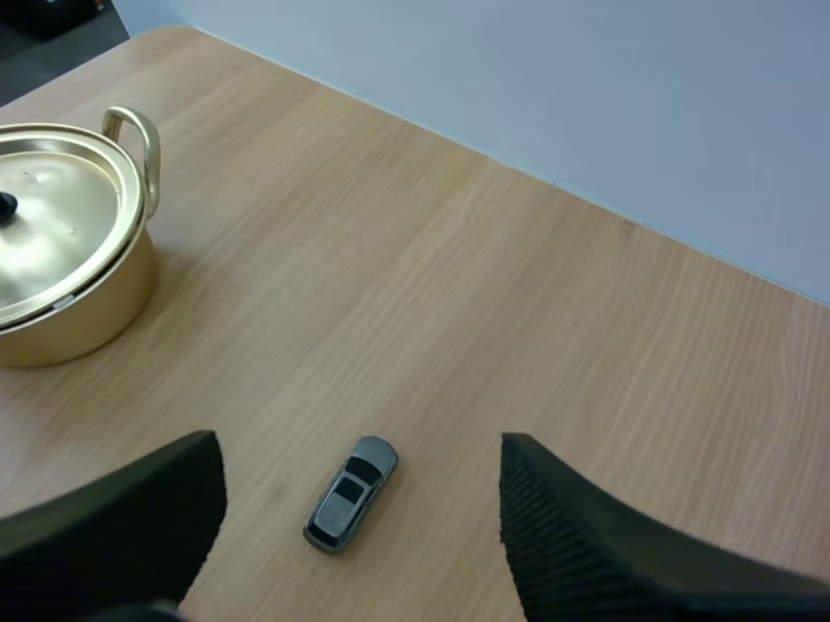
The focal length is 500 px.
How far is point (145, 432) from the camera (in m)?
0.31
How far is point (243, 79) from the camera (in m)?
0.51
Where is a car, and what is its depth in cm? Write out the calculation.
Location: (330, 530)
Endpoints: (317, 548), (382, 441)
Apparent span = sqrt((382 - 317)^2 + (548 - 441)^2) = 125 px
Real span: about 6.6 cm
Depth = focal length * real span / apparent span = 500 * 6.6 / 125 = 26.4 cm
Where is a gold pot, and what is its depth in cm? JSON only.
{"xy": [79, 264], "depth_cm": 29.0}
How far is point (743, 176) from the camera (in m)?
0.34
